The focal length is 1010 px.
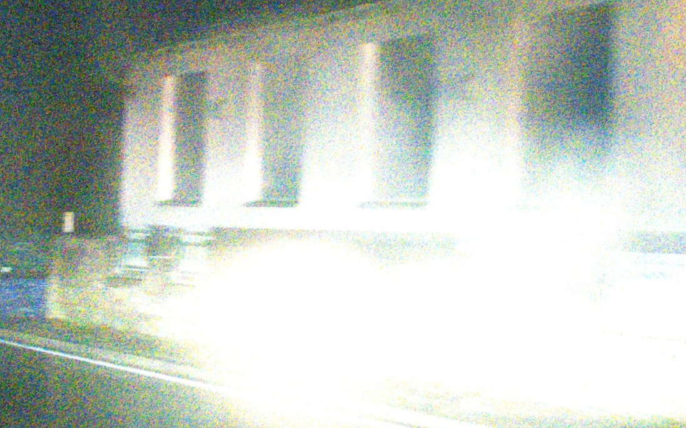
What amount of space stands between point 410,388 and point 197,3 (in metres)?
27.4

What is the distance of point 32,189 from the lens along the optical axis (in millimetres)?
30956

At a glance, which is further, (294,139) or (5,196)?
(5,196)

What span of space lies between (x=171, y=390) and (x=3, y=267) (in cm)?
1887

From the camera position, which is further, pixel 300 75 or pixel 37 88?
pixel 37 88

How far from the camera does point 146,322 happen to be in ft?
43.5

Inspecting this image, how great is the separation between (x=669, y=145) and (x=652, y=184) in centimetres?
36

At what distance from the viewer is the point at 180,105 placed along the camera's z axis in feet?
51.1

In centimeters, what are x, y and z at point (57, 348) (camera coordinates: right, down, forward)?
(-360, 162, 1286)

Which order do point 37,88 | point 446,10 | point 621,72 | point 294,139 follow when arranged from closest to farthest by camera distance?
point 621,72 < point 446,10 < point 294,139 < point 37,88

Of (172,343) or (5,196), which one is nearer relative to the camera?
(172,343)

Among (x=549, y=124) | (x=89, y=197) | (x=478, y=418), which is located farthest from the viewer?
(x=89, y=197)

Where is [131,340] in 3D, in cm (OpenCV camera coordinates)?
(-266, 151, 1277)

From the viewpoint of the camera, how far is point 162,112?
15579 millimetres

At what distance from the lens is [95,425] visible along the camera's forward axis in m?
13.9

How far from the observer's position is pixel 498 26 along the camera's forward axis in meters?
10.4

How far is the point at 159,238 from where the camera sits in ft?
42.5

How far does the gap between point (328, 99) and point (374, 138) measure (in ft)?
2.97

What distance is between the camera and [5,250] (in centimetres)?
2912

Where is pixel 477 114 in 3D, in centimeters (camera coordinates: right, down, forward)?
(140, -100, 1051)

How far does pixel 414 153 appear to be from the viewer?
11.5 metres

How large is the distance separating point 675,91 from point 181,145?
8645mm

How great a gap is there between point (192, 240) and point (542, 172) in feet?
20.5
